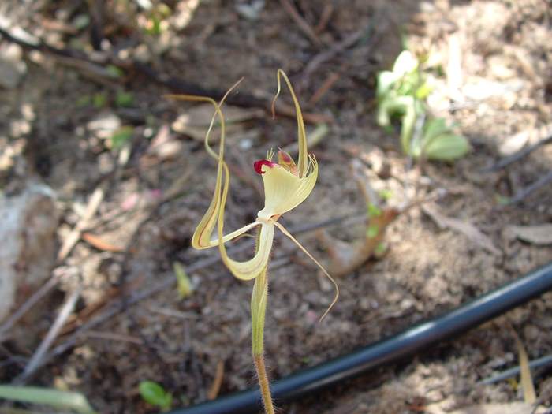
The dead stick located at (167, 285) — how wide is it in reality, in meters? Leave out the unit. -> 0.005
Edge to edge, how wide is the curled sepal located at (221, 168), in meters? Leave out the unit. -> 0.003
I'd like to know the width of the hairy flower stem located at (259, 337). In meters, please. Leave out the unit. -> 0.003
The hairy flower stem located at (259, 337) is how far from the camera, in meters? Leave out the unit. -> 0.252
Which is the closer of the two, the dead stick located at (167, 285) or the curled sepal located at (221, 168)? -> curled sepal
